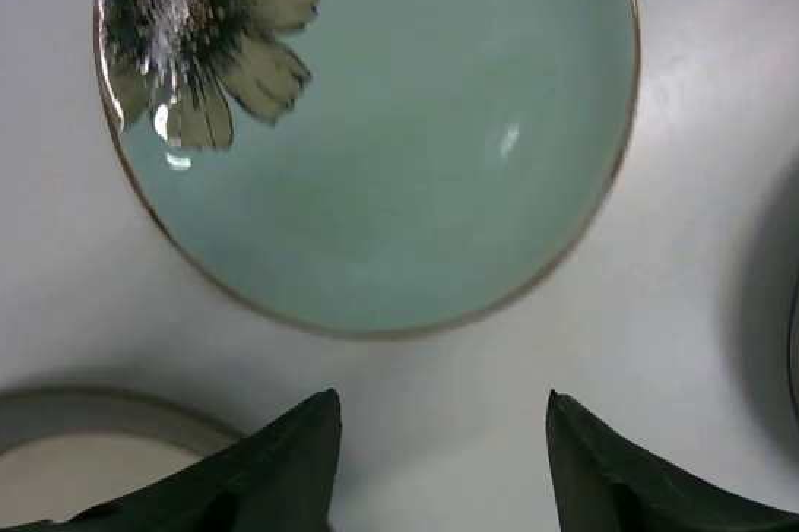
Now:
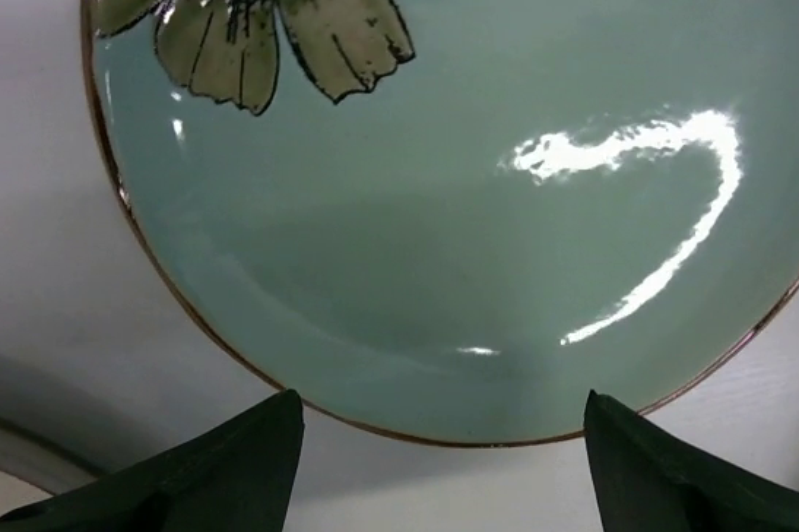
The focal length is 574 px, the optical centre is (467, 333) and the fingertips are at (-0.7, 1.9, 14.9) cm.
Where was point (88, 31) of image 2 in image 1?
[113, 130]
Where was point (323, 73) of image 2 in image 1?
[258, 109]
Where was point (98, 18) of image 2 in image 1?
[119, 119]
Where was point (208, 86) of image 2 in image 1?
[192, 142]
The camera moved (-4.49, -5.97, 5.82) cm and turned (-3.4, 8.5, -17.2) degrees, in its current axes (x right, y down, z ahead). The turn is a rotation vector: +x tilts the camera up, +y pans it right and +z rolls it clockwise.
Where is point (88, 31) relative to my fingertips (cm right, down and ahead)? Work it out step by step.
Match in image 1: (113, 130)
Lens distortion: small
With the camera's turn undone = (113, 130) rotated by (3.4, -8.5, 17.2) degrees = (67, -56)
Disparity in y = -56 - 31 = -87 px
Pixels from centre = -56 - 333 = -389 px
Depth = (focal length × move down - pixels from centre × move ahead) / disparity = (574 × (-5.97) - (-389) × 5.82) / (-87) = (-3426.78 - (-2263.98)) / (-87) = -1162.8 / (-87) = 13.4 cm
Right of the camera ≈ -9.0 cm
Down from the camera ≈ -7.1 cm
Offset = (right, down, depth) - fingertips = (-9.0, -7.1, 13.4) - (-0.7, 1.9, 14.9) = (-8.3, -9.0, -1.5) cm
Between the fingers? no
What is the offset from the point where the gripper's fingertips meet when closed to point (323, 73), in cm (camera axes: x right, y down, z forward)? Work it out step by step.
Match in image 1: (258, 109)
Lens distortion: small
With the camera's turn undone = (258, 109) rotated by (3.4, -8.5, 17.2) degrees = (239, -16)
Disparity in y = -16 - 73 = -89 px
Pixels from centre = -16 - 333 = -349 px
Depth = (focal length × move down - pixels from centre × move ahead) / disparity = (574 × (-5.97) - (-349) × 5.82) / (-89) = (-3426.78 - (-2031.18)) / (-89) = -1395.6 / (-89) = 15.7 cm
Right of the camera = (x - centre x) × depth / focal length = (323 - 467) × 15.7 / 574 = -3.9 cm
Down from the camera = (y - centre y) × depth / focal length = (73 - 333) × 15.7 / 574 = -7.1 cm
Offset = (right, down, depth) - fingertips = (-3.9, -7.1, 15.7) - (-0.7, 1.9, 14.9) = (-3.2, -9.0, 0.8) cm
Between the fingers? no
